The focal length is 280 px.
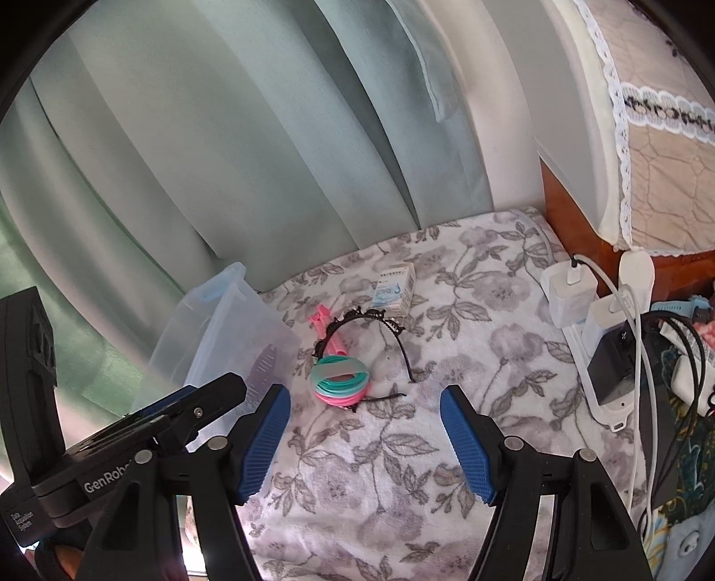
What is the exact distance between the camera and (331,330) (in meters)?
0.371

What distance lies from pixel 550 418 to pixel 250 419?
24.5 cm

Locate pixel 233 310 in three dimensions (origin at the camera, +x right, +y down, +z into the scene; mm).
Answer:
(-156, -4, 299)

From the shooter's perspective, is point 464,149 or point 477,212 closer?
point 464,149

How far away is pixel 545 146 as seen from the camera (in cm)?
22.6

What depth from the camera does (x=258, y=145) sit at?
308 mm

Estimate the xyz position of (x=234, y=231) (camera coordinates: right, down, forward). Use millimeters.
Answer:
(-228, -145, 429)

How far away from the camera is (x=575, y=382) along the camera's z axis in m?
0.200

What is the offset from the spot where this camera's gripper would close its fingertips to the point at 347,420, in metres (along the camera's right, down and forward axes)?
(-0.021, 0.089, 0.177)

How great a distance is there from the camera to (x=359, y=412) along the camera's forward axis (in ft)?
1.004

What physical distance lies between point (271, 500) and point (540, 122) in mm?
566

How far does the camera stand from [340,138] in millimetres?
294

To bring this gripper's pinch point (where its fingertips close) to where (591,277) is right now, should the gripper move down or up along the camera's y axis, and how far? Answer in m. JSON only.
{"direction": "up", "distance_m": 0.069}

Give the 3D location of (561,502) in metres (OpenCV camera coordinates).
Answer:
(0.063, 0.060, 0.054)

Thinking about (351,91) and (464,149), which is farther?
(464,149)

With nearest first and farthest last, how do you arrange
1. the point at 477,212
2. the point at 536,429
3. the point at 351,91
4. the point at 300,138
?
1. the point at 536,429
2. the point at 351,91
3. the point at 300,138
4. the point at 477,212

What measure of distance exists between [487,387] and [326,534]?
228mm

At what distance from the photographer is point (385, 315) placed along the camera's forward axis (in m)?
0.360

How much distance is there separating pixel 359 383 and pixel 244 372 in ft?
0.468

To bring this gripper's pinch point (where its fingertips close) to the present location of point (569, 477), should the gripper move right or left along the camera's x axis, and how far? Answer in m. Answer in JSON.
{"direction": "right", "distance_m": 0.063}

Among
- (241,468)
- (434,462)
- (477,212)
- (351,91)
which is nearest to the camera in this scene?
(241,468)

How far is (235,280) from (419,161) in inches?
11.35

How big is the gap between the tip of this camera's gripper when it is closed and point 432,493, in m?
0.164

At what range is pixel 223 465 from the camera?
0.066 meters

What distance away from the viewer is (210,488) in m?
0.053

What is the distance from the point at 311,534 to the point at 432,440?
0.170 m
